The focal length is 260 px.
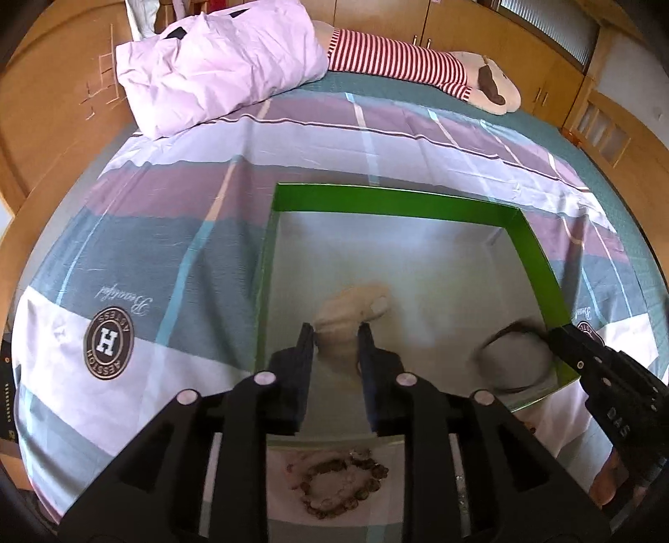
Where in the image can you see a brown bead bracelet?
(339, 487)

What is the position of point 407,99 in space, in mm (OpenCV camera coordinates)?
(208, -473, 597)

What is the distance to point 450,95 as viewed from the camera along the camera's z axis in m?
0.720

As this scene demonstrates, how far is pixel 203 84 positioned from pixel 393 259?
49.9 centimetres

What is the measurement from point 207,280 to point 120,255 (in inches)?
5.57

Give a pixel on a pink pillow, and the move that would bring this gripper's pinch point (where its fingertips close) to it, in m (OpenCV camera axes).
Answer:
(217, 62), offset (-0.242, -0.453, 0.233)

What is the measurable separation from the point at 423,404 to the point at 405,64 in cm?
100.2

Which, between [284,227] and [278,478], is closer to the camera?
[278,478]

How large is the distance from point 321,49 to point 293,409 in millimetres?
797

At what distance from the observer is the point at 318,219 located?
25.7 cm

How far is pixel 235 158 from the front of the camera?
1.125 ft

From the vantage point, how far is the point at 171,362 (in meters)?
0.187

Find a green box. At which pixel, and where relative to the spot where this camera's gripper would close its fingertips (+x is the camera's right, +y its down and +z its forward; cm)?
[397,199], offset (6.1, -9.9, 10.8)

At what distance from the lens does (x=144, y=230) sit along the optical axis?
0.865ft

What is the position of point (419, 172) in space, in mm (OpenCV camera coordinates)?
(137, -150, 379)

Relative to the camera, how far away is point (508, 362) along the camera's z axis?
21.4cm

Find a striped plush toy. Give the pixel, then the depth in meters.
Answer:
[418, 68], 0.687 meters

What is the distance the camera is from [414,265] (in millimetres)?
272

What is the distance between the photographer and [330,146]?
1.289 feet

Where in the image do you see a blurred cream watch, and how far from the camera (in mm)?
[353, 306], 110 mm

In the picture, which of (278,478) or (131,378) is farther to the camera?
(131,378)

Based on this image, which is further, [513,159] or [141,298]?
[513,159]
